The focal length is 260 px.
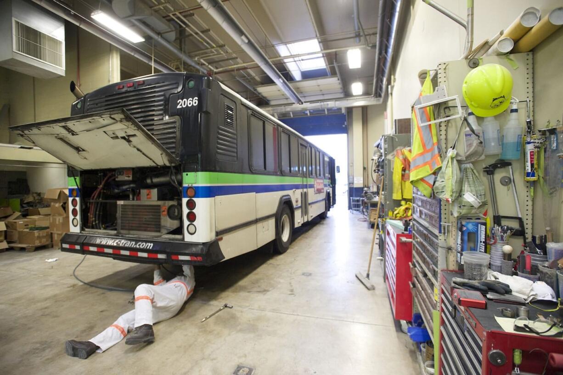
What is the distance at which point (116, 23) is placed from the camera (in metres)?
4.94

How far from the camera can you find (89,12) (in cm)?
632

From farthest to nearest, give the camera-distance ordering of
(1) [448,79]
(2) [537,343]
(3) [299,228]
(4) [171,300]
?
(3) [299,228], (4) [171,300], (1) [448,79], (2) [537,343]

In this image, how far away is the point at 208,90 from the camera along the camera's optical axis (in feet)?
9.50

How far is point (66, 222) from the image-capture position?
597 centimetres

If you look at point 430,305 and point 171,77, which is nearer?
point 430,305

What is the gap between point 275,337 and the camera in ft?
7.94

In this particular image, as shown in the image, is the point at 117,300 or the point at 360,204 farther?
the point at 360,204

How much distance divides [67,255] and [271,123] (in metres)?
5.10

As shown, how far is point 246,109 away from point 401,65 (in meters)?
4.28

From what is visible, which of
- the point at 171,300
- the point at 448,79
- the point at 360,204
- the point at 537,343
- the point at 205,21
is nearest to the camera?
the point at 537,343

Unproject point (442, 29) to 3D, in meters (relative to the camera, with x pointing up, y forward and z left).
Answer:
(1.87, 3.07, -1.91)

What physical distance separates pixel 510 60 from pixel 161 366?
131 inches

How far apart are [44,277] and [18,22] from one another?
497 cm

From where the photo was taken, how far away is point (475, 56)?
6.18ft

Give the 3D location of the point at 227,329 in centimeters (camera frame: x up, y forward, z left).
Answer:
(-140, 256, 53)

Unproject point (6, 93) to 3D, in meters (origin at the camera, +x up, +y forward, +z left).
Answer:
(3.09, 8.54, 9.07)

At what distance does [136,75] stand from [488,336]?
10517 millimetres

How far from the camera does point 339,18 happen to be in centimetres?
654

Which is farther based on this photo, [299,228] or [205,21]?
[299,228]

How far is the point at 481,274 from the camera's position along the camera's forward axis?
150 centimetres

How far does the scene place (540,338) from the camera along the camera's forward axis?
95 cm

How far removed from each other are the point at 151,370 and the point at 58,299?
2176mm
